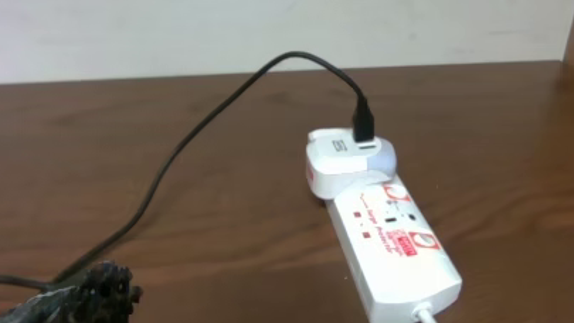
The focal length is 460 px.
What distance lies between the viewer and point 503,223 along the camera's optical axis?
355mm

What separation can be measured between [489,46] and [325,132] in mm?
402

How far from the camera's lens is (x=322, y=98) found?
546mm

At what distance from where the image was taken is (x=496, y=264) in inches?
12.58

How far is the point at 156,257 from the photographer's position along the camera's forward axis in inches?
13.39

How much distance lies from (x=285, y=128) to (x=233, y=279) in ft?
0.68

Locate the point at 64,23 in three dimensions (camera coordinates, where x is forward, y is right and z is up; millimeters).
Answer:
(548, -249, 157)

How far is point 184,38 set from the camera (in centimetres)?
57.6

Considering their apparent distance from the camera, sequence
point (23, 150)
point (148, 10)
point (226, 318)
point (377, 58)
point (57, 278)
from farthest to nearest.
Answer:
point (377, 58) > point (148, 10) > point (23, 150) > point (57, 278) > point (226, 318)

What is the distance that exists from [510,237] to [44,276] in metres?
0.33

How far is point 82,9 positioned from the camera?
0.54 m

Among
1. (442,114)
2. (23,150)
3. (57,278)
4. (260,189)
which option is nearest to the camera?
(57,278)

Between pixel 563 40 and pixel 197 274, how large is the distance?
0.64m

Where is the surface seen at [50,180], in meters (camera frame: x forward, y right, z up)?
(0.421, -0.199, -0.015)

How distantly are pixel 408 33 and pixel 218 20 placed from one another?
0.25 meters

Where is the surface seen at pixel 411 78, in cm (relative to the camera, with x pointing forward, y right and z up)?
(59.8, 16.8, 11.1)

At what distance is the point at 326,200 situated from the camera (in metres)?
0.37

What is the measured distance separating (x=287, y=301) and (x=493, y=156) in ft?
0.86

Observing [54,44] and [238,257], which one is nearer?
[238,257]

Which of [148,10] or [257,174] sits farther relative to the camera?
[148,10]

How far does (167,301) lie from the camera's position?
308mm

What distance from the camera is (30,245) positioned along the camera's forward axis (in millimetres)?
354

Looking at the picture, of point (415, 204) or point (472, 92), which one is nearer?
point (415, 204)
